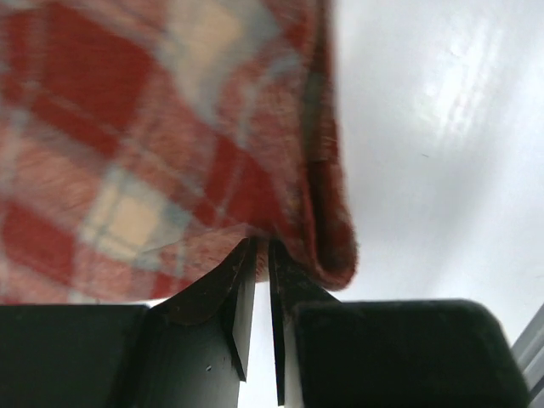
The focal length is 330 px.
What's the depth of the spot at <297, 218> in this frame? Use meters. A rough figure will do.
Approximately 0.15 meters
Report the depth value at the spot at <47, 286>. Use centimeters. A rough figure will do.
Approximately 20 centimeters
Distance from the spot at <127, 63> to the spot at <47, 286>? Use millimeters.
Approximately 147 millimeters
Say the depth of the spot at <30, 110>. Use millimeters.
Approximately 143 millimeters
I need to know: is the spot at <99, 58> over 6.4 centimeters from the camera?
Yes
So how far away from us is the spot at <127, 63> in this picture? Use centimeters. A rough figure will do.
Approximately 13 centimeters
